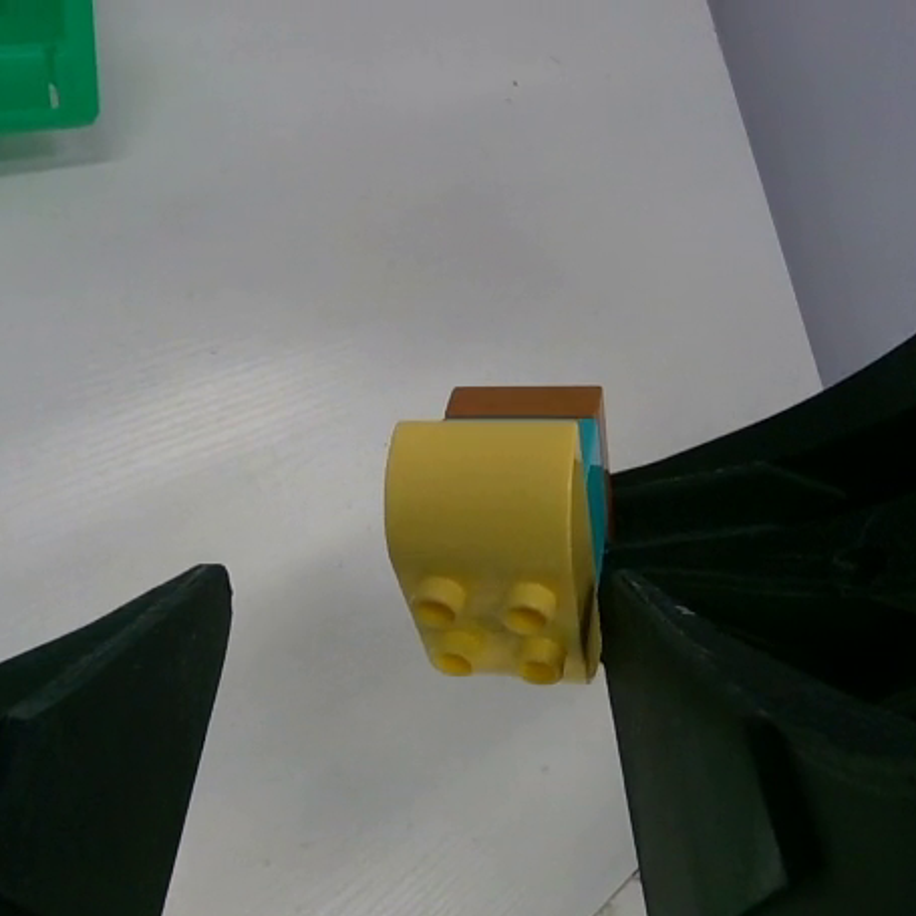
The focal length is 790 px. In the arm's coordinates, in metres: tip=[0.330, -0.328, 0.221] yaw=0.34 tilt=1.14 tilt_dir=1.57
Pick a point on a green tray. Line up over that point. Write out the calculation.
Green tray: at (19, 65)
Where the gripper would land: (124, 596)
Error right in the image ≈ -0.059 m
Error up in the image ≈ 0.172 m
Image right, in the arm's axes = (cos(yaw), sin(yaw)) = (cos(0.34), sin(0.34)) = (0.943, 0.333)
Image up, in the arm's axes = (-sin(yaw), cos(yaw)) = (-0.333, 0.943)
Move = error right × image right + error up × image up = -0.059 × (0.943, 0.333) + 0.172 × (-0.333, 0.943) = (-0.113, 0.143) m
New position = tip + move = (0.330, -0.328) + (-0.113, 0.143) = (0.217, -0.185) m
Length of the move = √((-0.113)² + 0.143²) = 0.182 m
Lined up before moving (within 0.02 m)? 0.182 ≥ 0.02, so no
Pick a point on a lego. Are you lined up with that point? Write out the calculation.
Lego: at (484, 494)
Where the gripper would land: (124, 596)
Error right in the image ≈ -0.004 m
Error up in the image ≈ 0.014 m
Image right, in the arm's axes = (cos(yaw), sin(yaw)) = (cos(0.34), sin(0.34)) = (0.943, 0.333)
Image up, in the arm's axes = (-sin(yaw), cos(yaw)) = (-0.333, 0.943)
Move = error right × image right + error up × image up = -0.004 × (0.943, 0.333) + 0.014 × (-0.333, 0.943) = (-0.008, 0.012) m
New position = tip + move = (0.330, -0.328) + (-0.008, 0.012) = (0.322, -0.316) m
Length of the move = √((-0.008)² + 0.012²) = 0.014 m
Lined up (within 0.02 m)? 0.014 < 0.02, so yes
